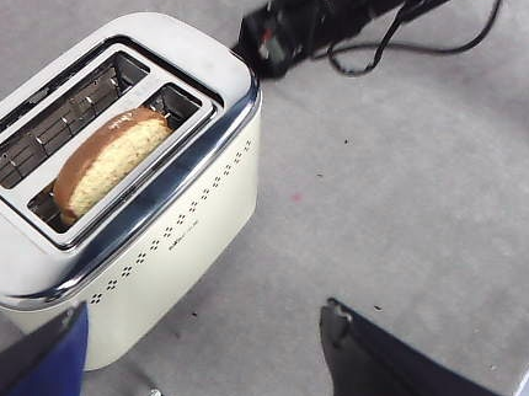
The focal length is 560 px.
### I need the width of the bread. Tell me briefly.
roughly 3.6 cm

### how big is the bread lengthwise
Tell me briefly.
9.4 cm, roughly.

### depth from camera for the toaster
Tell me briefly.
I'd estimate 37.8 cm.

